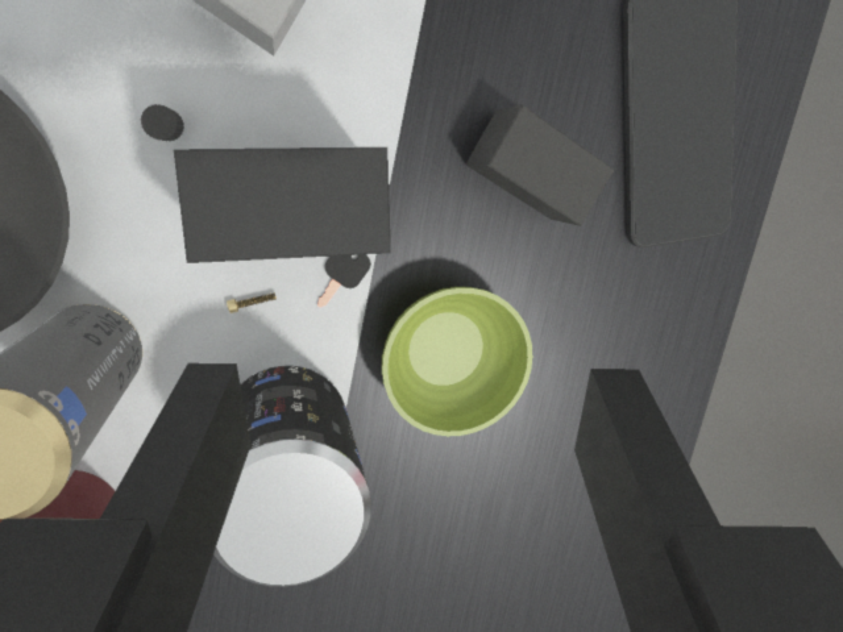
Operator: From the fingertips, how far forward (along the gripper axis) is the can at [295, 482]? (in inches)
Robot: Around 3.5 in to go.
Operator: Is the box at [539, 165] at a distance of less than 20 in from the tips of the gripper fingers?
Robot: yes
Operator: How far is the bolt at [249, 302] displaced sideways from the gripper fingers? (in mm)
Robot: Just about 96 mm left.
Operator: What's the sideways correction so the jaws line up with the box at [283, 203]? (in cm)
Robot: Roughly 5.5 cm left.
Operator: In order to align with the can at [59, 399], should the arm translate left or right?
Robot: Left, I think.
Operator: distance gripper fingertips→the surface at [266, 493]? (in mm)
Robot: About 161 mm from the surface at [266, 493].
